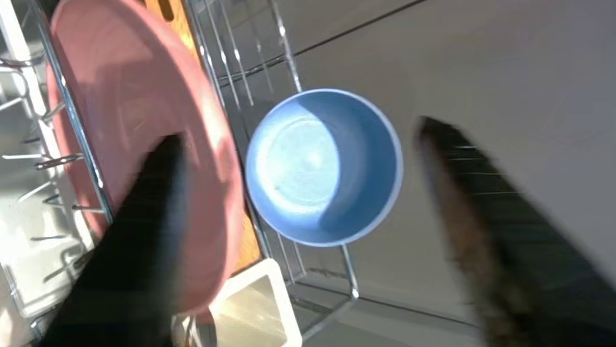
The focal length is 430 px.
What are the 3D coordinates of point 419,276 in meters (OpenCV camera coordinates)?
(0.122, 0.113, 0.490)

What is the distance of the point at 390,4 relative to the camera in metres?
0.400

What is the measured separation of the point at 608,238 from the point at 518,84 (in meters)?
0.129

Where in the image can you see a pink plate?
[142,136]

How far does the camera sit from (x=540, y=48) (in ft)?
1.050

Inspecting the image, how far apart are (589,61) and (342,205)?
198mm

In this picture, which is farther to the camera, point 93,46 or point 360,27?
point 360,27

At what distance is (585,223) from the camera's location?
34.0 cm

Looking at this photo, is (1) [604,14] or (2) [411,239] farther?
(2) [411,239]

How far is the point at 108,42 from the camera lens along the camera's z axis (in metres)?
0.245

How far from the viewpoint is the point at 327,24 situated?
466 mm

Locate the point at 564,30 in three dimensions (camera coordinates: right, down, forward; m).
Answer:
(0.174, -0.097, 0.304)

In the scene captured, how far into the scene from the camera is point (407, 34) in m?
0.399

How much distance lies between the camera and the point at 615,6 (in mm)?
278

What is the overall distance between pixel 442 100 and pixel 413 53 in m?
0.051

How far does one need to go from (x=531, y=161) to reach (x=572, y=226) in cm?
5.7

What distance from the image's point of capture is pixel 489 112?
1.204 ft

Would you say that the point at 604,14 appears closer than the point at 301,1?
Yes
